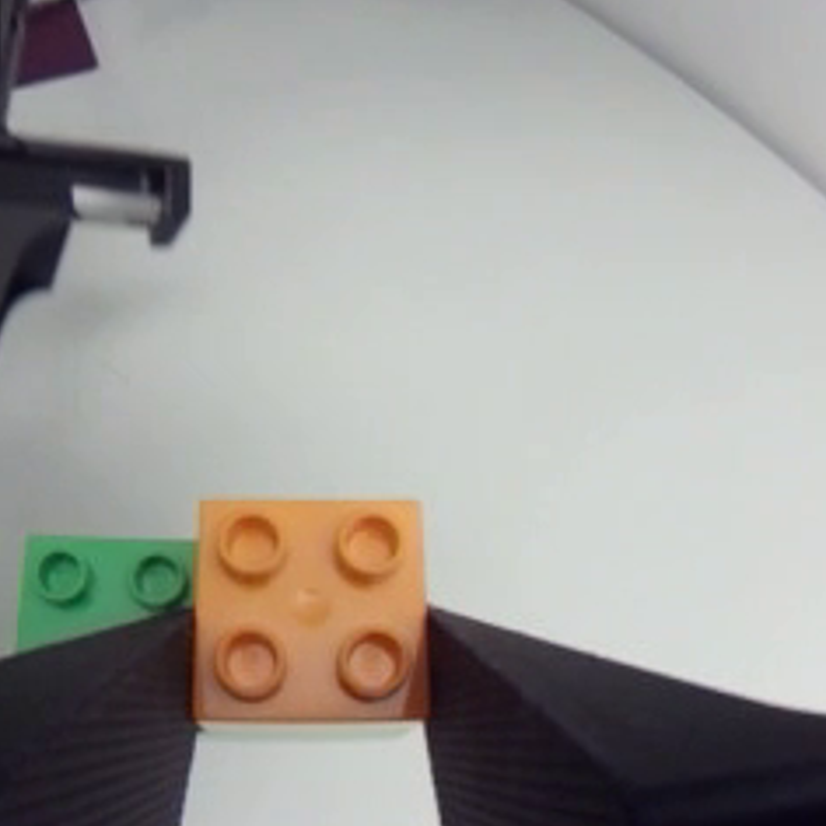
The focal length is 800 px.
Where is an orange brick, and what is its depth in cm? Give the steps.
Pixel: (309, 607)
Opposite edges: (197, 610), (425, 610)
Apparent size = 425 - 197 = 228 px
Physical size ~ 3.2 cm
Depth = focal length * physical size / apparent size = 800 * 3.2 / 228 = 11.2 cm
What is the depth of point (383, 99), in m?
0.601
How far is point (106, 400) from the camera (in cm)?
38.7
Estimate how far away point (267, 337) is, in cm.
41.6
